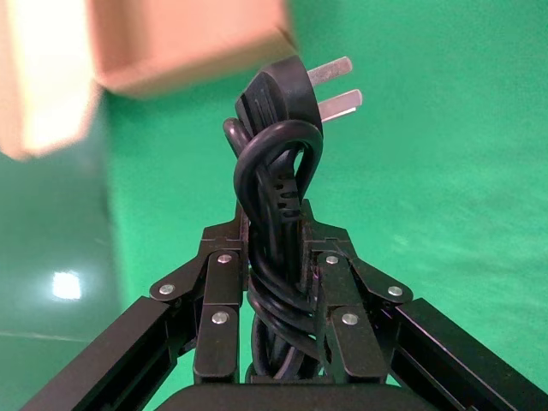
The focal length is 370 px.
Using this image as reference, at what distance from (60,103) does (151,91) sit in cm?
10.8

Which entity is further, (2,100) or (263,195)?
(2,100)

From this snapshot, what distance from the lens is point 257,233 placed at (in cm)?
14.5

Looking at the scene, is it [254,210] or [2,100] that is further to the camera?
[2,100]

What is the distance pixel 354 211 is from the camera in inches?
13.20

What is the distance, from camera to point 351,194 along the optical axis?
1.100 ft

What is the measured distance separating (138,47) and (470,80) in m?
0.304

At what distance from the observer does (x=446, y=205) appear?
1.039 feet

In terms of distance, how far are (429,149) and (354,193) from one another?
0.233ft

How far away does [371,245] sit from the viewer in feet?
1.093

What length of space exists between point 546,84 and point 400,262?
0.175 metres

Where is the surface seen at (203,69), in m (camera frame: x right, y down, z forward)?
(-0.060, -0.115, 0.314)

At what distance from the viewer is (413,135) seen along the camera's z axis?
1.049 ft

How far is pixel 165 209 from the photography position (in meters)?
0.358

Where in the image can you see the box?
[187,44]

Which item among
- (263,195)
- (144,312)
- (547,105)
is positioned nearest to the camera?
(144,312)

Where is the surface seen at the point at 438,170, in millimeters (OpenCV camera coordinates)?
(136, -29, 317)

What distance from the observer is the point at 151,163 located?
14.11 inches
